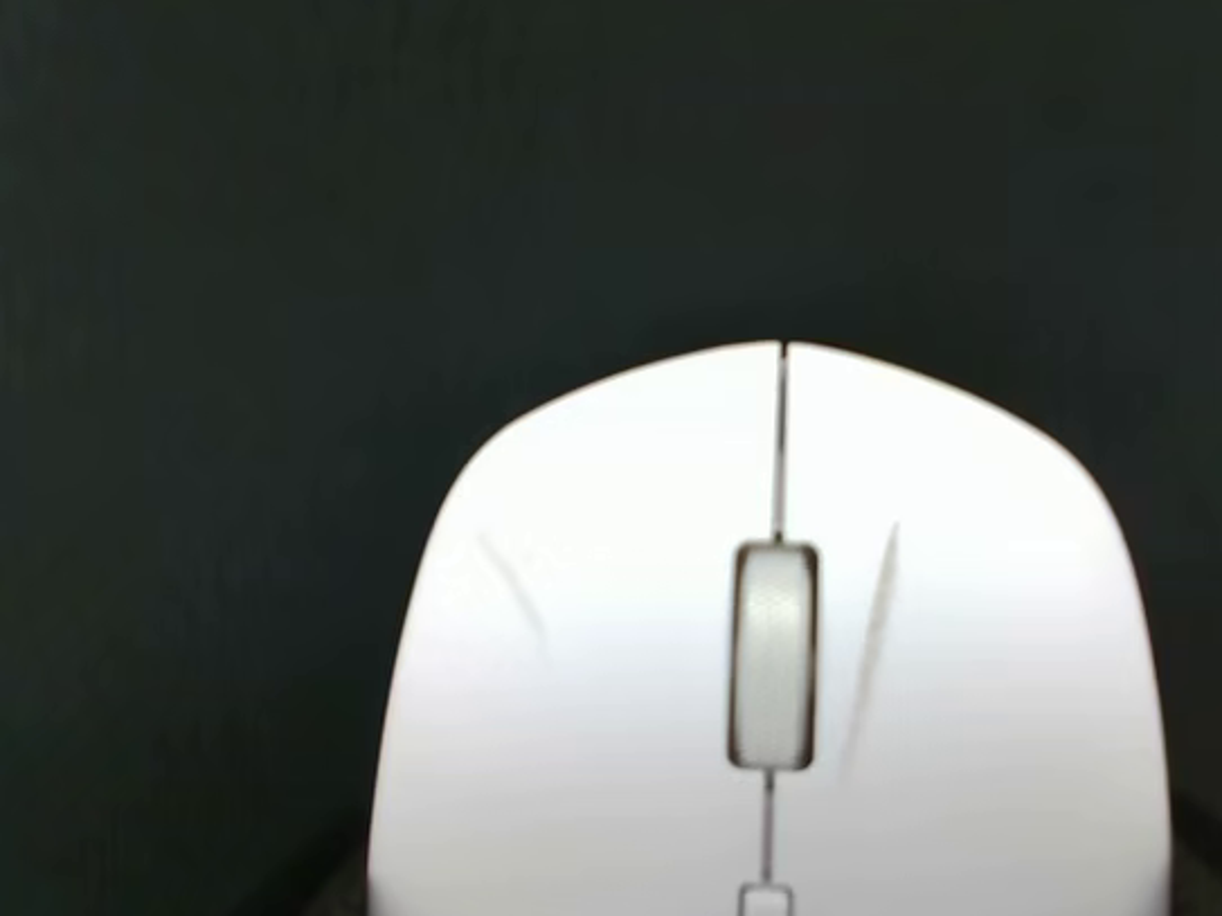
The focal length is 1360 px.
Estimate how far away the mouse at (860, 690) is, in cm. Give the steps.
True size ~ 5.5 cm
Opposite edges: (392, 690), (1155, 690)
Apparent size = 1155 - 392 = 763 px
Depth = focal length * true size / apparent size = 1360 * 5.5 / 763 = 9.8 cm
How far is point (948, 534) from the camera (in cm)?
9.9
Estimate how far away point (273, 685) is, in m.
0.116
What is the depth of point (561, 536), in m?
0.100
